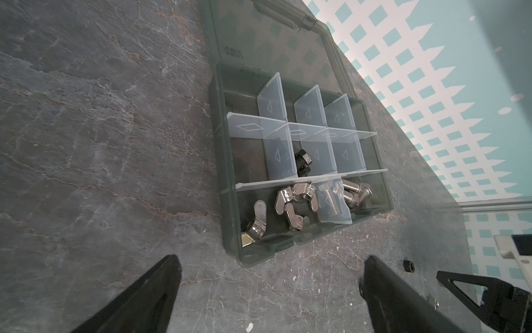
Question: On which side of the organizer at pixel (281,111) does the gripper appear in the picture, right or left?
Answer: left

Question: which direction does the black bolt at pixel (409,267) need to be dragged to reach the organizer at pixel (281,111), right or left?
Answer: left

Question: From the camera's viewpoint, does the organizer at pixel (281,111) sit closer or farther than the black bolt at pixel (409,267)?
Answer: closer

Question: Moving the organizer at pixel (281,111) toward the black bolt at pixel (409,267): up or down, as seen in the picture?
Answer: down

